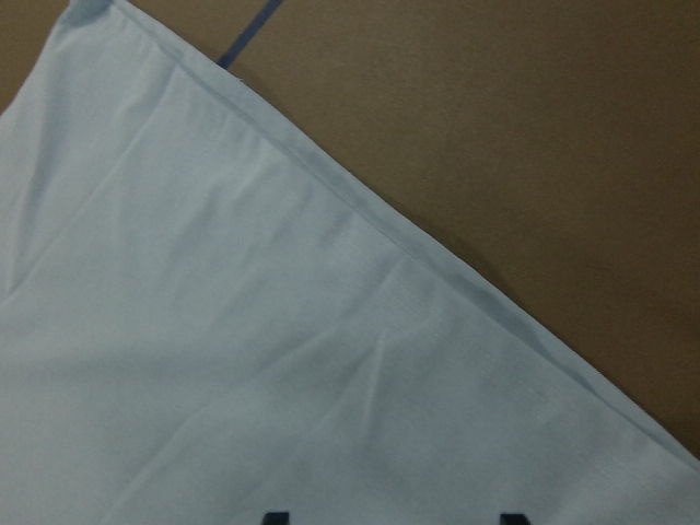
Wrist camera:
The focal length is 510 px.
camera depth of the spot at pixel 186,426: 0.265 m
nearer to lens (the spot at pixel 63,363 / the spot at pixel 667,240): the spot at pixel 667,240
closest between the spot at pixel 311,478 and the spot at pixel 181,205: the spot at pixel 311,478
